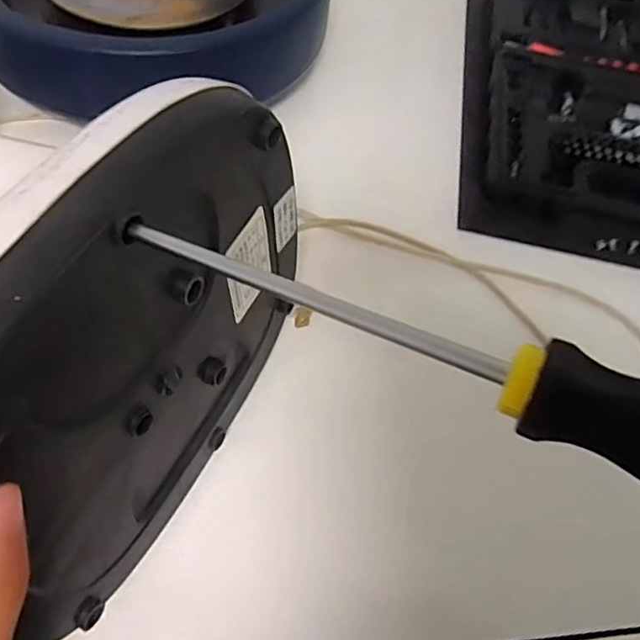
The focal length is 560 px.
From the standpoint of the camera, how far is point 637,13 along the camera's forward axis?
592 mm

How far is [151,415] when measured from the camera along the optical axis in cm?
22.3

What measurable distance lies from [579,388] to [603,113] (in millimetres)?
453

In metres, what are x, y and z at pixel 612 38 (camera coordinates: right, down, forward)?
(0.277, -0.274, 0.560)

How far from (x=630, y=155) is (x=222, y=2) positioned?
0.331 m

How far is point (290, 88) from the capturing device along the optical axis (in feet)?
1.502

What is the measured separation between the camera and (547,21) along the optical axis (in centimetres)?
55.1

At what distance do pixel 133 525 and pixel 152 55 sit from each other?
1.014 ft

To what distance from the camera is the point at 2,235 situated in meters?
0.146

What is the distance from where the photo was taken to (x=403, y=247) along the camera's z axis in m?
0.409

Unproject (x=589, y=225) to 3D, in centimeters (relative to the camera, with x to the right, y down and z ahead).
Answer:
(19.0, -7.0, 42.6)

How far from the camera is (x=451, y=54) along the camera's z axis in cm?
62.4

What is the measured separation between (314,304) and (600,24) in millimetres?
568

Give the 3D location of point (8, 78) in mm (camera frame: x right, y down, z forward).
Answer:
(-233, -181, 384)

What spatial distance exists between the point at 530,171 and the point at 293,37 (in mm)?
208

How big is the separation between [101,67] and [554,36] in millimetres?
415

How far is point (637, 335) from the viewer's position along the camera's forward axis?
406 millimetres

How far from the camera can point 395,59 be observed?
66.6 centimetres
